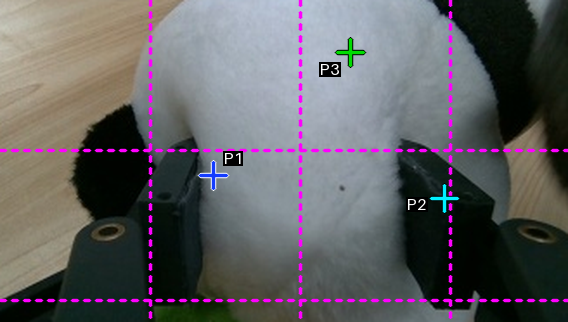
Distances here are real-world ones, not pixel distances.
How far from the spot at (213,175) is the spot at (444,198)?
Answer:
Approx. 0.048 meters
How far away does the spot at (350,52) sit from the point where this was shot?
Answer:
Approx. 0.087 meters
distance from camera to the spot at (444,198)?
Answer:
Approx. 0.073 meters
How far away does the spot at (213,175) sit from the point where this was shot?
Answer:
Approx. 0.085 meters
